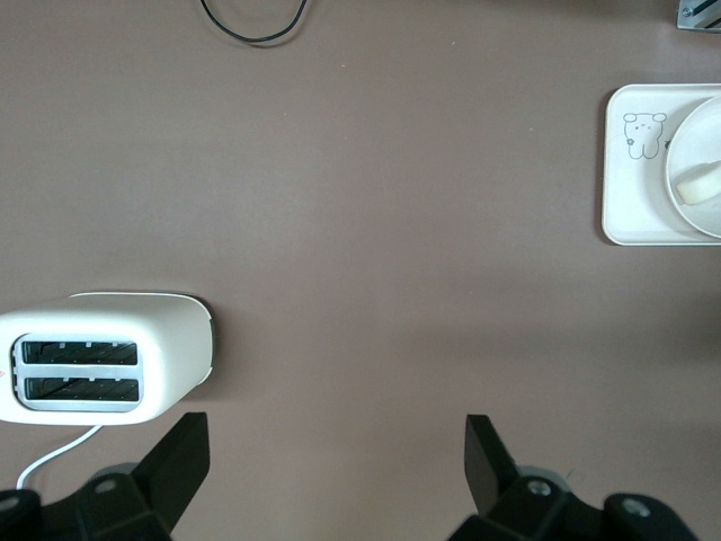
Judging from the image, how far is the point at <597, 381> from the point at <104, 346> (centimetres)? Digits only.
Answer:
67.0
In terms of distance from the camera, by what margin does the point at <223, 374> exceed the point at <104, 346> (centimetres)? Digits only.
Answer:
13.1
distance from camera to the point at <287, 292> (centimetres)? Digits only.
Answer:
63.2
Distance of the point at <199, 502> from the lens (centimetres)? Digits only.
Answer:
65.9
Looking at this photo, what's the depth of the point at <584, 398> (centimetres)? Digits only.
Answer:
64.5
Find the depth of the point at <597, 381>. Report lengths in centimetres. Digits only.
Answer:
64.3
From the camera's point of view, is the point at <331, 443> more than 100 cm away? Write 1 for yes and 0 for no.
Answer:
0
